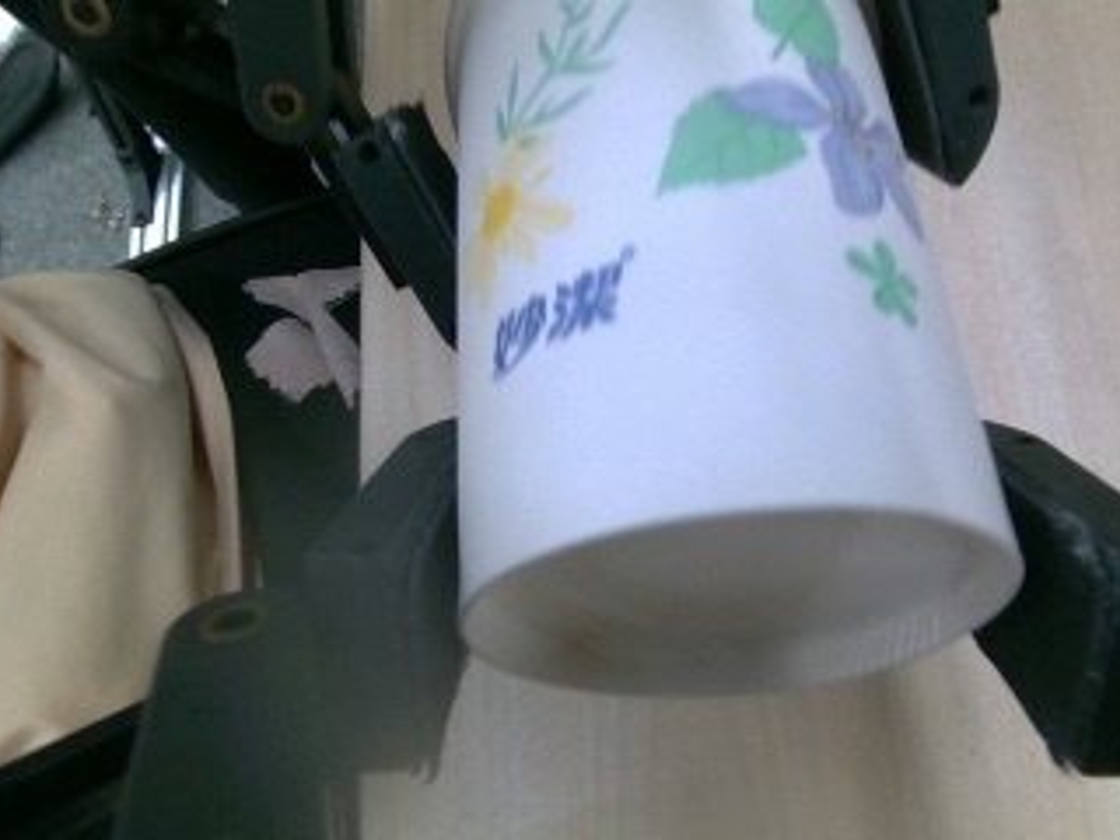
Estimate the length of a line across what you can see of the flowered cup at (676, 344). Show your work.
Actual size ≈ 4.5 cm
Edges: (460, 350), (953, 337)
Size in pixels = √((953 − 460)² + (350 − 337)²) = 493 px
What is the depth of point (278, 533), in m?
0.280
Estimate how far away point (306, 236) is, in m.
0.377
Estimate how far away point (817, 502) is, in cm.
5.5
